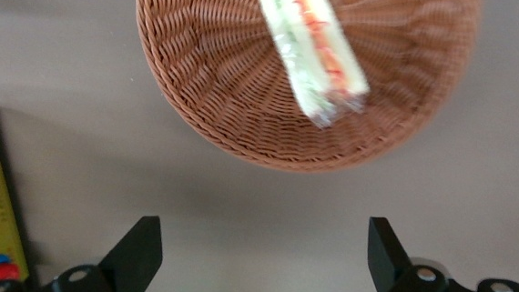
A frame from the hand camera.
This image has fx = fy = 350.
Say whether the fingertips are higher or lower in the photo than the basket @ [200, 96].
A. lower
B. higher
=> A
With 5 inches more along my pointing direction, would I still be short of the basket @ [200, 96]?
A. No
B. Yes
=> B
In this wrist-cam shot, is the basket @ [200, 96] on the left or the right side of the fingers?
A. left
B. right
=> A
